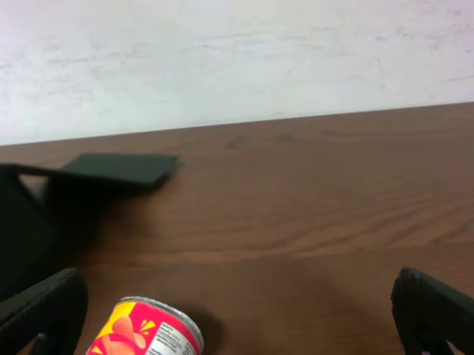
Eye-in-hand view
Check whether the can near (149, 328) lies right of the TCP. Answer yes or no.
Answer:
no
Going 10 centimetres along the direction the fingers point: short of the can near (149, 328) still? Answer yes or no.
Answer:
no
